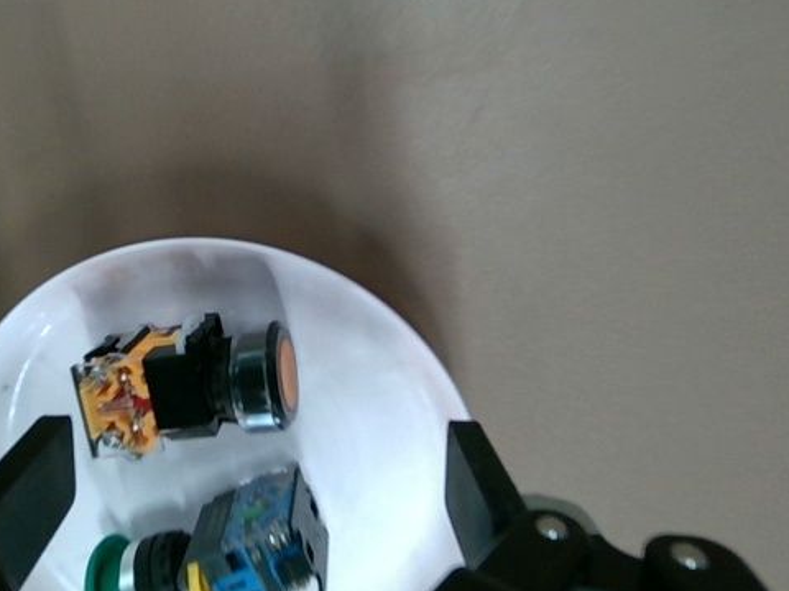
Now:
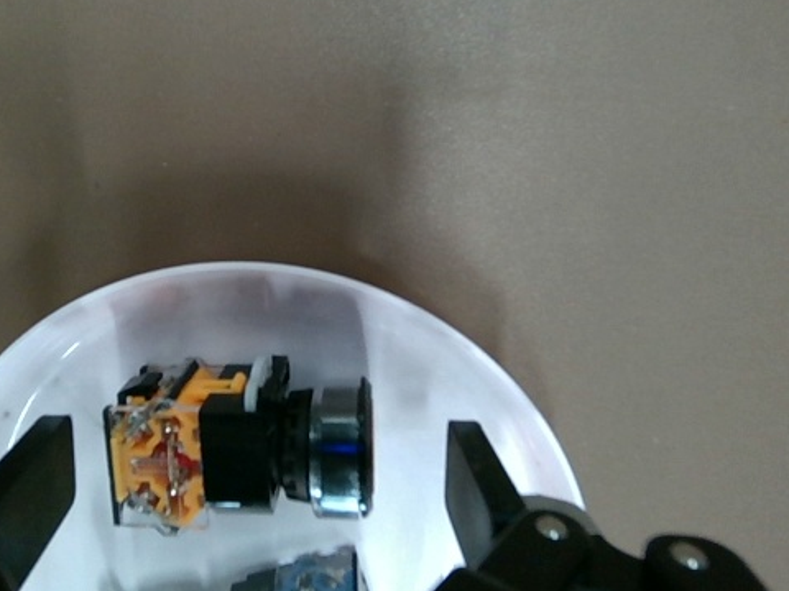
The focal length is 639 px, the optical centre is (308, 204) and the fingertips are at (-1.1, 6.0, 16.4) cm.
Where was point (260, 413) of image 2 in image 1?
[189, 354]
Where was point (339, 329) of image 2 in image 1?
[261, 287]
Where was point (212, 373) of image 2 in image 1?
[160, 333]
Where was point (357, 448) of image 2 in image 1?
[266, 375]
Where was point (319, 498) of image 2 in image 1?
[243, 417]
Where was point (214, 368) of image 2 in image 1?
[162, 330]
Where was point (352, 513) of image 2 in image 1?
[270, 426]
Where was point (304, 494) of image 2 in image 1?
[232, 416]
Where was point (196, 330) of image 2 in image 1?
[146, 301]
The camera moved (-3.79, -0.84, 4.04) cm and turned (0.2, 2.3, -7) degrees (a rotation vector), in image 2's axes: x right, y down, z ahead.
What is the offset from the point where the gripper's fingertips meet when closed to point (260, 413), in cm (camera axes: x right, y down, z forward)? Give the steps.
In image 1: (189, 354)
Lens distortion: small
Without the rotation = (189, 354) rotated by (-0.2, -2.3, 7) degrees = (144, 340)
Parallax in x = 144 - 260 = -116 px
Pixels from centre = 144 - 308 = -164 px
Depth = (focal length * move right - pixels from centre * move ahead) / parallax = (639 * (-3.79) - (-164) * 4.04) / (-116) = (-2421.81 - (-662.56)) / (-116) = -1759.25 / (-116) = 15.2 cm
Right of the camera = (x - centre x) * depth / focal length = (260 - 308) * 15.2 / 639 = -1.1 cm
Down from the camera = (y - centre y) * depth / focal length = (413 - 204) * 15.2 / 639 = 5.0 cm
From the fingertips = (right, down, depth) - fingertips = (-1.1, 5.0, 15.2) - (-1.1, 6.0, 16.4) = (0.0, -1.0, -1.2) cm
Between the fingers? maybe
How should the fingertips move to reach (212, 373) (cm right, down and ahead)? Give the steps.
In image 1: (160, 333)
Lens distortion: small
Without the rotation = (160, 333) rotated by (-0.2, -2.3, 7) degrees = (118, 316)
Parallax in x = 118 - 212 = -94 px
Pixels from centre = 118 - 308 = -190 px
Depth = (focal length * move right - pixels from centre * move ahead) / parallax = (639 * (-3.79) - (-190) * 4.04) / (-94) = (-2421.81 - (-767.6)) / (-94) = -1654.21 / (-94) = 17.6 cm
Right of the camera = (x - centre x) * depth / focal length = (212 - 308) * 17.6 / 639 = -2.6 cm
Down from the camera = (y - centre y) * depth / focal length = (373 - 204) * 17.6 / 639 = 4.7 cm
From the fingertips = (right, down, depth) - fingertips = (-2.6, 4.7, 17.6) - (-1.1, 6.0, 16.4) = (-1.5, -1.3, 1.2) cm
Between the fingers? maybe
